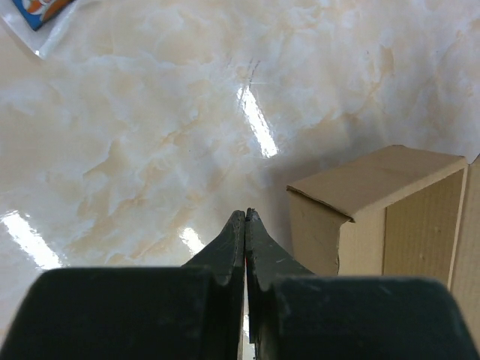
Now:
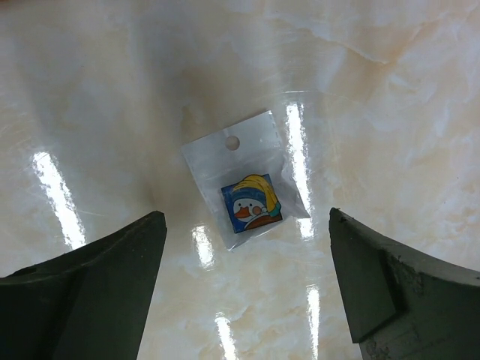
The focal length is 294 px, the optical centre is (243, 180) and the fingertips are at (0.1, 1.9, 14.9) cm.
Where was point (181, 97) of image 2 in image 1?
out of view
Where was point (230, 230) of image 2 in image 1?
[27, 26]
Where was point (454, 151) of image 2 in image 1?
out of view
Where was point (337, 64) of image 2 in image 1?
out of view
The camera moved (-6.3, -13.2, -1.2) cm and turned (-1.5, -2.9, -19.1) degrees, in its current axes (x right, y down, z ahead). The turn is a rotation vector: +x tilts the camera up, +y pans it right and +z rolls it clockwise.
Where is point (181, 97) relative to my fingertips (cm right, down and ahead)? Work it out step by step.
In image 1: out of view, so can't triangulate
Estimated depth: about 14.5 cm
Right of the camera = (x - centre x) * depth / focal length = (181 - 243) * 14.5 / 294 = -3.1 cm
Down from the camera = (y - centre y) * depth / focal length = (97 - 180) * 14.5 / 294 = -4.1 cm
From the fingertips = (right, down, depth) - fingertips = (-3.1, -4.1, 14.5) - (0.1, 1.9, 14.9) = (-3.2, -6.0, -0.4) cm
Between the fingers? no
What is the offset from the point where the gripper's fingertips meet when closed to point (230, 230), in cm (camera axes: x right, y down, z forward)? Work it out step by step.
In image 1: (27, 26)
Lens distortion: small
Without the rotation = (27, 26) rotated by (1.5, 2.9, 19.1) degrees = (107, -38)
Disparity in y = -38 - 230 = -268 px
Pixels from centre = -38 - 180 = -218 px
Depth = (focal length * move down - pixels from centre * move ahead) / disparity = (294 * (-13.2) - (-218) * (-1.2)) / (-268) = (-3880.8 - 261.6) / (-268) = -4142.4 / (-268) = 15.5 cm
Right of the camera = (x - centre x) * depth / focal length = (230 - 243) * 15.5 / 294 = -0.7 cm
Down from the camera = (y - centre y) * depth / focal length = (230 - 180) * 15.5 / 294 = 2.6 cm
From the fingertips = (right, down, depth) - fingertips = (-0.7, 2.6, 15.5) - (0.1, 1.9, 14.9) = (-0.8, 0.7, 0.6) cm
Between the fingers? yes
